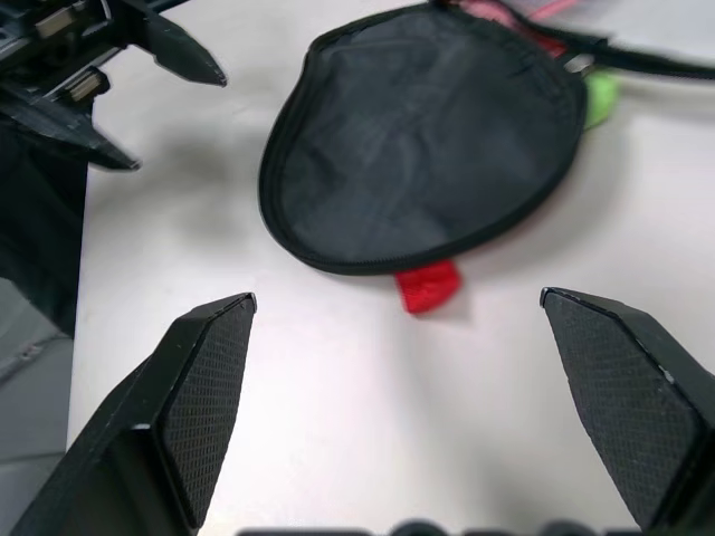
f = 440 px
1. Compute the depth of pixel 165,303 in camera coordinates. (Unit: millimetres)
Pixel 165,303 sits about 243 millimetres away.
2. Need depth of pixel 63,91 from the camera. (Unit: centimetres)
Pixel 63,91 sits about 22.0 centimetres away.
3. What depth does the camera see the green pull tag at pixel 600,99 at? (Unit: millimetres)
Looks like 231 millimetres.
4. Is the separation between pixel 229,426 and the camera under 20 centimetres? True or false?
True
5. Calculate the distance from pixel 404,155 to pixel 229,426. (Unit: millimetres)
I'd say 186 millimetres.
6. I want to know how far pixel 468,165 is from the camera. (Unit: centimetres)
Close to 22.1 centimetres.
